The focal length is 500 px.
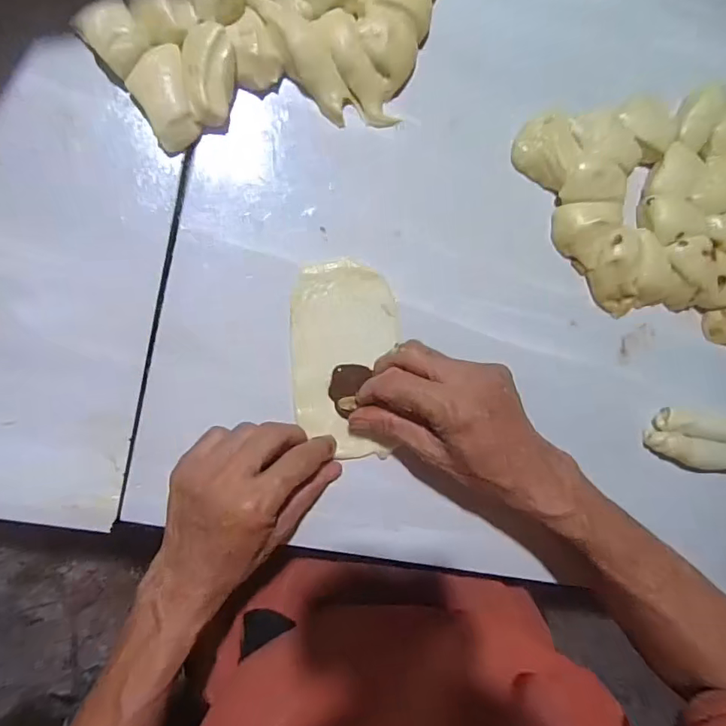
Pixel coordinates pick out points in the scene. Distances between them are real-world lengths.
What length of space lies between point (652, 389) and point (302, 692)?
1.142ft

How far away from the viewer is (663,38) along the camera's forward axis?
1.329ft

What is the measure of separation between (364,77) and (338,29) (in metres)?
0.033

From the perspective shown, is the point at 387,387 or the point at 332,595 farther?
the point at 332,595

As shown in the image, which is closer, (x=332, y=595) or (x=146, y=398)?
(x=146, y=398)

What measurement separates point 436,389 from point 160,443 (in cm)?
20.1

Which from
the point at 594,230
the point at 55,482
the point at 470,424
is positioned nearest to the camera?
the point at 470,424

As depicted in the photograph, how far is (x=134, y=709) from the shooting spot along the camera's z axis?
0.936ft

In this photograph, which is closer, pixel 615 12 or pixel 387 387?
pixel 387 387

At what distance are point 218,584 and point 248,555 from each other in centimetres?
2.7

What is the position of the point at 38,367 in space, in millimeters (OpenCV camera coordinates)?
(-221, 4, 327)

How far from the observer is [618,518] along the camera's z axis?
0.329 metres

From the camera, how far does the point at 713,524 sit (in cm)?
43.7

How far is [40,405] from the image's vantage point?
0.328 metres

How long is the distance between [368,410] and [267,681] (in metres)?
0.182

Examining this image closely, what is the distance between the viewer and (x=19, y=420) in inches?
12.80

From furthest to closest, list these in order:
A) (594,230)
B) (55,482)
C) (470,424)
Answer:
(594,230)
(55,482)
(470,424)

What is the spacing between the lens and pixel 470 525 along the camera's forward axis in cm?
39.8

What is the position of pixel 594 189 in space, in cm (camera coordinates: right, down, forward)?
(17.0, -12.8, 37.6)

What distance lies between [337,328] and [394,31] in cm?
20.4

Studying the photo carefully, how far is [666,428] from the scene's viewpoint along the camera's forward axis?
405 millimetres

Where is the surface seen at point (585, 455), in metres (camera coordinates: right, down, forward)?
(0.184, 0.078, 0.419)

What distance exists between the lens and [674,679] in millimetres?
330
